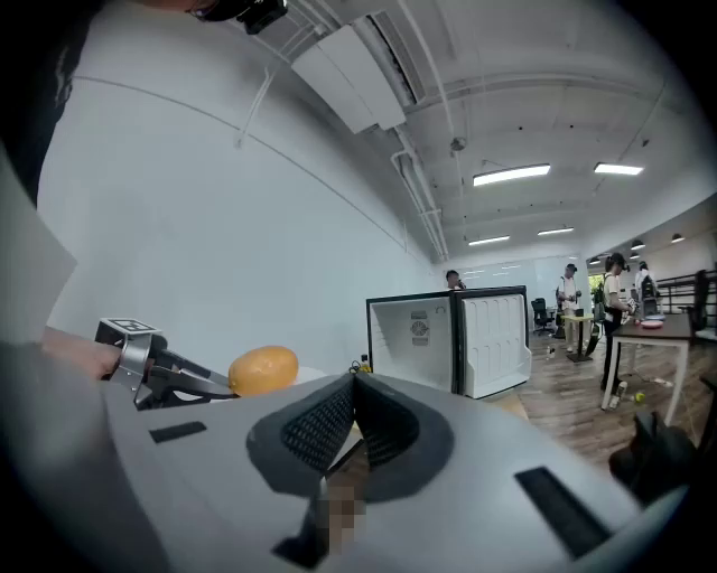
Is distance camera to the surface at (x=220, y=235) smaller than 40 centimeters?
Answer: no
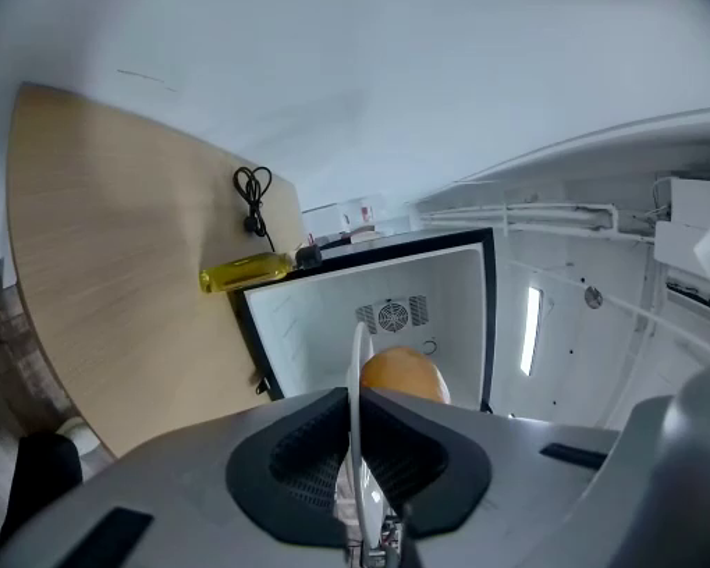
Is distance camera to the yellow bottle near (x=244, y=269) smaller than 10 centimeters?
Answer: no
